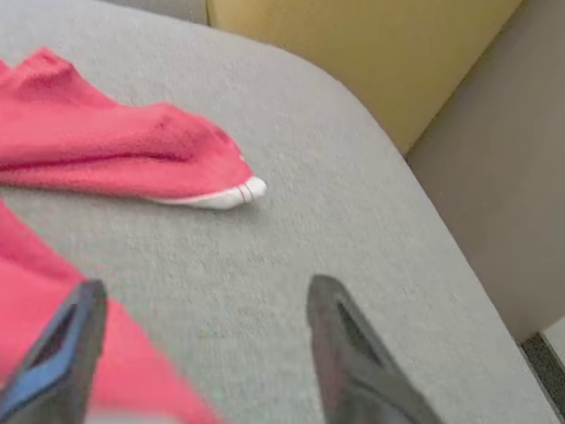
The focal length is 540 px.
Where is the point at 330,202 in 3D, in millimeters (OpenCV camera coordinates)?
(28, -5, 339)

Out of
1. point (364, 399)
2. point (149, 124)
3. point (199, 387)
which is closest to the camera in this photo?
point (364, 399)

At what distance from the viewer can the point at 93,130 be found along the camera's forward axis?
0.25 meters

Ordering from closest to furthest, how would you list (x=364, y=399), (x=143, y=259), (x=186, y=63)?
(x=364, y=399) → (x=143, y=259) → (x=186, y=63)

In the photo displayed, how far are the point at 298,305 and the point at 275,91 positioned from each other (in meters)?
0.21

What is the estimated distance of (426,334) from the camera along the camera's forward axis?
296 millimetres

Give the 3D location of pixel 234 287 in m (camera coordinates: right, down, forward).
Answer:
(-0.022, 0.036, 0.251)

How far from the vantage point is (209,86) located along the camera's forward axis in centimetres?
37.7

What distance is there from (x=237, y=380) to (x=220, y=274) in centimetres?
5.4

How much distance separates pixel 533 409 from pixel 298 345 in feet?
0.47

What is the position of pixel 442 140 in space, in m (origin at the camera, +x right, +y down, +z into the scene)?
(0.205, -0.092, 0.751)

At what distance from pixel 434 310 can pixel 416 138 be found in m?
0.49

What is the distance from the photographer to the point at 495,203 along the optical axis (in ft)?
2.25

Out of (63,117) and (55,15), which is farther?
(55,15)

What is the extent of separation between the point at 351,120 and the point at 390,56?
230 mm

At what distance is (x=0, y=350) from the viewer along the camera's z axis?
14.9cm

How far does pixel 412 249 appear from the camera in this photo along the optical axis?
13.87 inches

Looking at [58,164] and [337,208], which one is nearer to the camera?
[58,164]

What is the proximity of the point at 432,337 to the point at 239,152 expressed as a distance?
5.64 inches

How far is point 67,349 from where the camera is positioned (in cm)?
8.4

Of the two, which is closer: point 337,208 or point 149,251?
point 149,251

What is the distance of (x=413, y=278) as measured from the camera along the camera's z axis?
1.076 feet

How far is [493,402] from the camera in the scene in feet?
0.94
